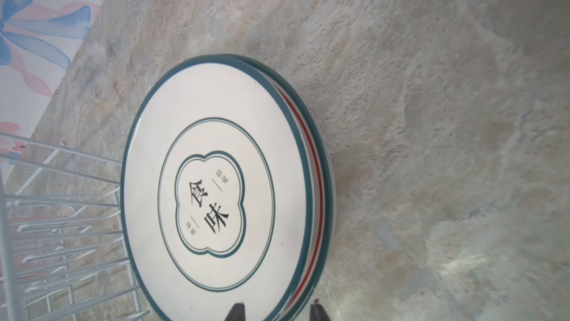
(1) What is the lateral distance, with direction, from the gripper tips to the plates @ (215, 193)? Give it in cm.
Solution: The lateral move that lines the hand up with the plates @ (215, 193) is 4.3cm to the left.
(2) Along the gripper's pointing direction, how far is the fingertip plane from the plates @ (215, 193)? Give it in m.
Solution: Measured along the approach axis, the fingertips are short of the plates @ (215, 193) by 0.080m.
